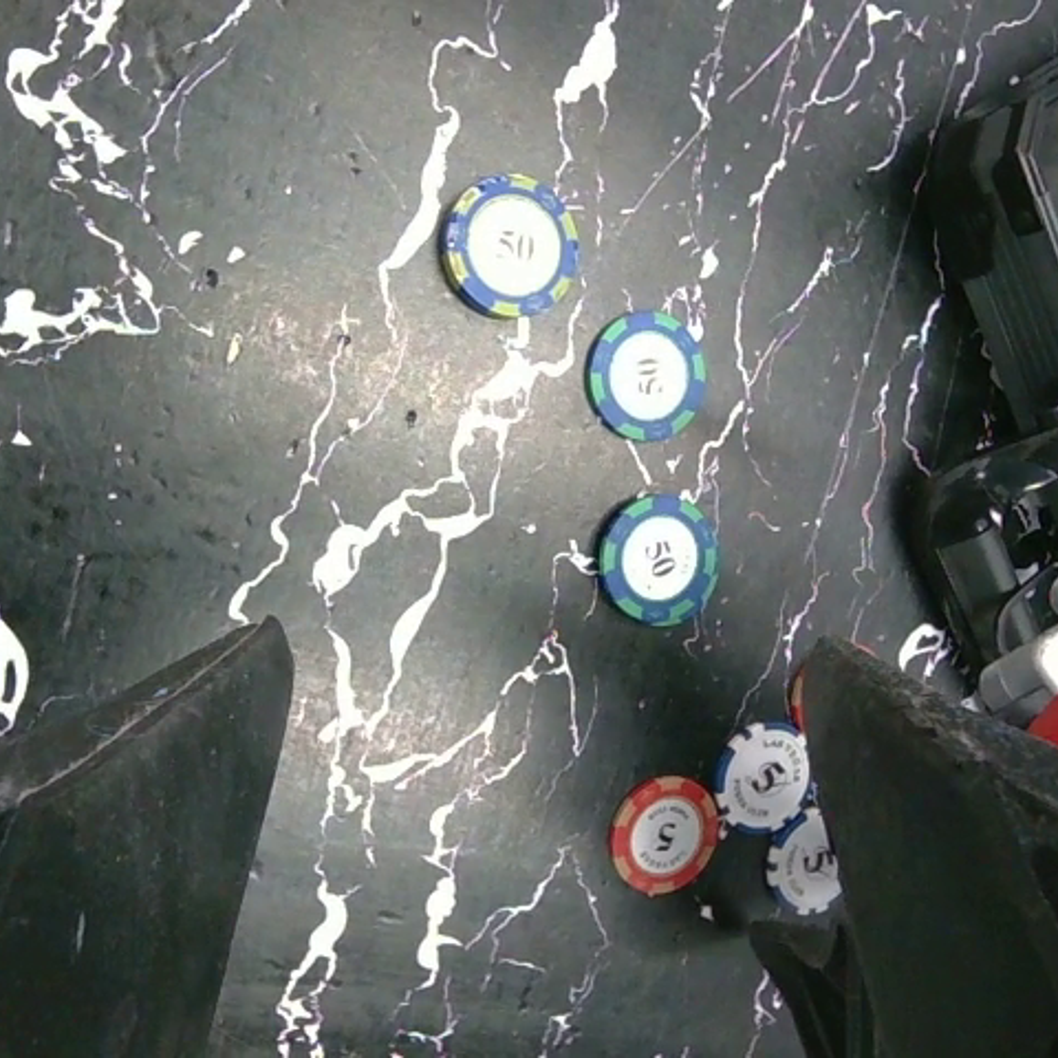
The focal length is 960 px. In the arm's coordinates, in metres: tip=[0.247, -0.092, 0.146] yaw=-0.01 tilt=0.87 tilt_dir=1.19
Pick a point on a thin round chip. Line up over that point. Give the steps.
Thin round chip: pixel (664, 827)
Going straight down, the gripper lands at: (361, 562)
Gap right in the picture ≈ 0.100 m
Gap up in the picture ≈ -0.093 m
Picture right, in the arm's axes = (cos(yaw), sin(yaw)) = (cos(-0.01), sin(-0.01)) = (1.000, -0.010)
Picture up, in the arm's axes = (-sin(yaw), cos(yaw)) = (0.010, 1.000)
Move = gap right · picture right + gap up · picture up = 0.100 · (1.000, -0.010) + (-0.093) · (0.010, 1.000) = (0.099, -0.094) m
New position = tip + move = (0.247, -0.092) + (0.099, -0.094) = (0.346, -0.186) m
Distance to move = √(0.099² + (-0.094)²) = 0.137 m
Lined up before moving (within 0.02 m)? 0.137 ≥ 0.02, so no
